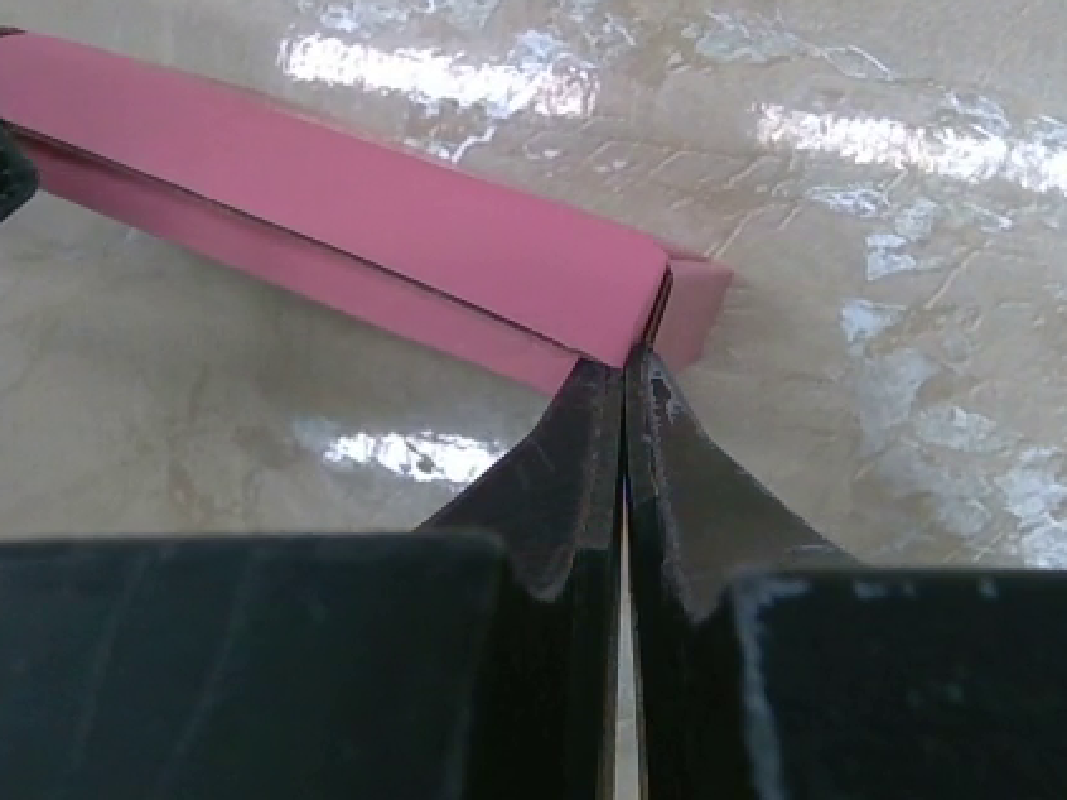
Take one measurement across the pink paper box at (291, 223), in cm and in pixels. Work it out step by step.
Real span ≈ 2.8 cm
Endpoints: (271, 281), (328, 122)
Apparent span = √((328 − 271)² + (281 − 122)²) = 169 px
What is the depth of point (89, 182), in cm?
16.4
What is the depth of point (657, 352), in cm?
15.3
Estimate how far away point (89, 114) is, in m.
0.16
